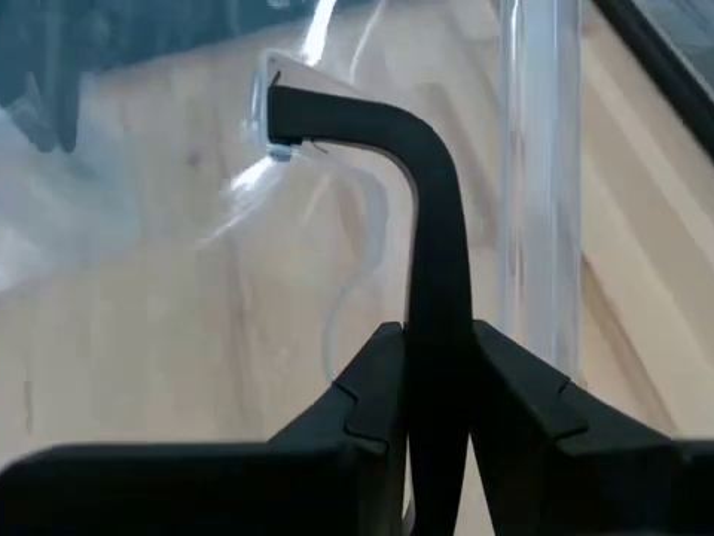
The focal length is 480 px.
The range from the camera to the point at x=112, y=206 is 0.448 meters.
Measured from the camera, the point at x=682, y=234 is 0.371 meters away.
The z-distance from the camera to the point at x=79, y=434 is 0.361 meters.
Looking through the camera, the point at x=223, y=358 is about 0.373 meters away.
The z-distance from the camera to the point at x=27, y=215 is 0.455 meters.
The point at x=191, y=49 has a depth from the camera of 0.528 meters.
